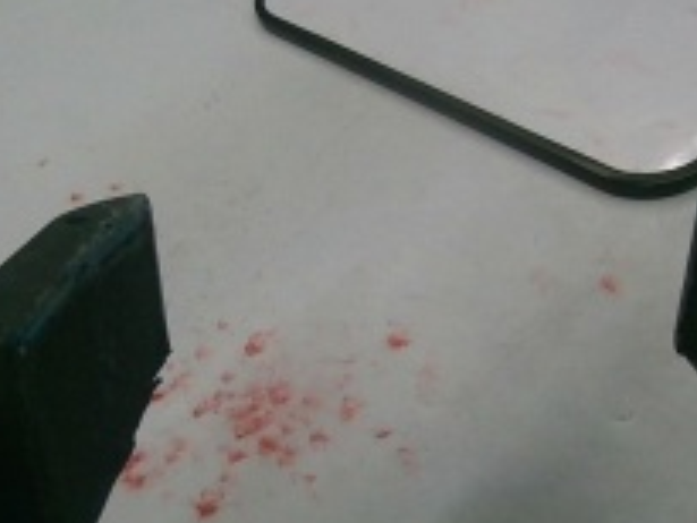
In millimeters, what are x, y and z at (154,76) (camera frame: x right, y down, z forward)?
(-62, -59, 242)

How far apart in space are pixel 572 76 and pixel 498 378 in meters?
0.086

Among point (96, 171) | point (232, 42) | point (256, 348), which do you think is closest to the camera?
point (256, 348)

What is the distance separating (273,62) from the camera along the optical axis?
0.229 metres

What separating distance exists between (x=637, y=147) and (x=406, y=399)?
79mm

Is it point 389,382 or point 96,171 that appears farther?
point 96,171

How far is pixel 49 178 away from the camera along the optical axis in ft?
0.734

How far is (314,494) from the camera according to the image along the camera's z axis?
0.141 m

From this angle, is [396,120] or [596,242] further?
[396,120]

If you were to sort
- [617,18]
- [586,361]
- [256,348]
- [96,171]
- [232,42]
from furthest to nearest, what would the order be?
[232,42] → [96,171] → [617,18] → [256,348] → [586,361]

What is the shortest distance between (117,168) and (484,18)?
11.4 centimetres

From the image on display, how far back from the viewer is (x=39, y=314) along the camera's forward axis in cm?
7.4

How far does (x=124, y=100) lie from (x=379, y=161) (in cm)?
9.5

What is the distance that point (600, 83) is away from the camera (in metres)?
0.182

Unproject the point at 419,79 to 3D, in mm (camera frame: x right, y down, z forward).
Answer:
(20, -49, 202)

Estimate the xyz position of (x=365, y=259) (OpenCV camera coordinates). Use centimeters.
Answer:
(0.4, 0.0, 17.2)

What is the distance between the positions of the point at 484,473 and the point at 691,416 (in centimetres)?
3.9

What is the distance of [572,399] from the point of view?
13.8cm

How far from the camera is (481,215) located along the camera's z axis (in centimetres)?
17.1

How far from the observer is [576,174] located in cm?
16.9

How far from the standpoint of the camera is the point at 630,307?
147mm

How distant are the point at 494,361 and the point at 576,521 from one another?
35mm

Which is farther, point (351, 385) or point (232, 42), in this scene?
point (232, 42)
